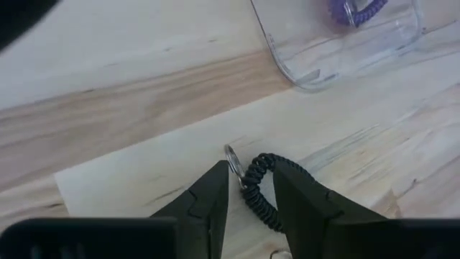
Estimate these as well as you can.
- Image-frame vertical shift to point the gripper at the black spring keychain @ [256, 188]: Down
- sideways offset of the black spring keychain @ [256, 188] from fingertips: Right 0.4 cm
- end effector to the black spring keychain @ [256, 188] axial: 1.9 cm
